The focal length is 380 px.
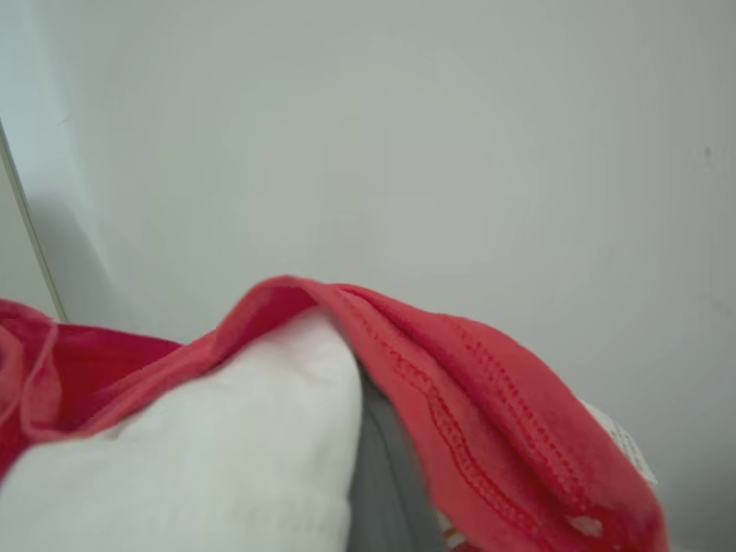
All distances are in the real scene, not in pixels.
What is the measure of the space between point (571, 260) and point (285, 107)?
0.44 meters

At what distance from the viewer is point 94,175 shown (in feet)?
2.52

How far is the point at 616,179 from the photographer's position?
42.3cm

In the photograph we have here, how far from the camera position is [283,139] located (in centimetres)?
56.6

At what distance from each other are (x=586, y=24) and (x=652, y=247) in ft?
0.79

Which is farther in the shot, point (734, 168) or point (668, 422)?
point (668, 422)

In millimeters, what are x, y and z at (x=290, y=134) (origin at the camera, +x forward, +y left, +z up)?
(560, 118, 209)

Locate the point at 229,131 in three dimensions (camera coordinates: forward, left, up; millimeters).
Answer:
(599, 225, 233)

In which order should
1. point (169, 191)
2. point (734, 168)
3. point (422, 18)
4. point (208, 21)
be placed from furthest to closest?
point (169, 191) > point (208, 21) > point (422, 18) > point (734, 168)

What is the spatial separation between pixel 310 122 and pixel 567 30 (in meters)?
0.32

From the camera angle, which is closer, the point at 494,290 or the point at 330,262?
the point at 494,290

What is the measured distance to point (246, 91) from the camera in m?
0.57

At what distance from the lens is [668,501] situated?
495 millimetres

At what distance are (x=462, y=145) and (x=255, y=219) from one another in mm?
350

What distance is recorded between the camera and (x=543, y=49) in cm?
41.6

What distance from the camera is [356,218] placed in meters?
0.56

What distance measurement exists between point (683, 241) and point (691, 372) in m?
0.16

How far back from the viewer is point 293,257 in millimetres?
622

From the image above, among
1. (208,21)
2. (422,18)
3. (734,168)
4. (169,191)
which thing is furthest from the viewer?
(169,191)

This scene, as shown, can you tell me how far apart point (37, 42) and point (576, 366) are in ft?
3.76

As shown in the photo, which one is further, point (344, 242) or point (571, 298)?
point (344, 242)

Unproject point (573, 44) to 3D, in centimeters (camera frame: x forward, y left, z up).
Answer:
(40.5, -20.7, 23.5)

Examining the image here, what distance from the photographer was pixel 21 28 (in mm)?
720
